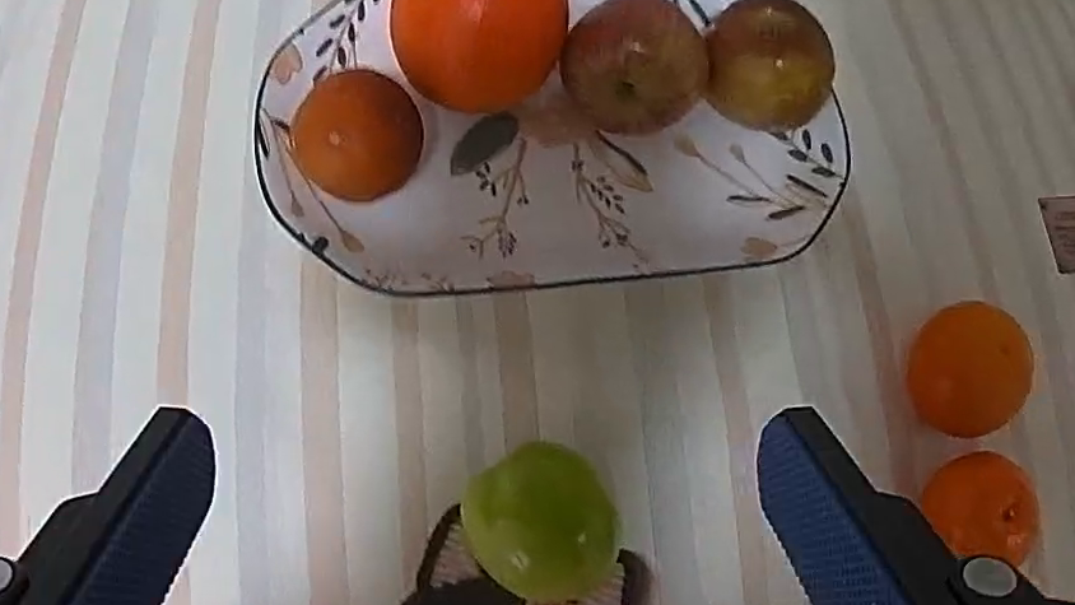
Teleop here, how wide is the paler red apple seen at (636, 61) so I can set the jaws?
6.0 cm

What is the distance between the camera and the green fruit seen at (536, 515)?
25.5 cm

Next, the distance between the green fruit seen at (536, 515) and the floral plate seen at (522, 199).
14.4 cm

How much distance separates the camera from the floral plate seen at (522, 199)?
34.9 cm

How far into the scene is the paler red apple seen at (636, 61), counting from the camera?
31.8 cm

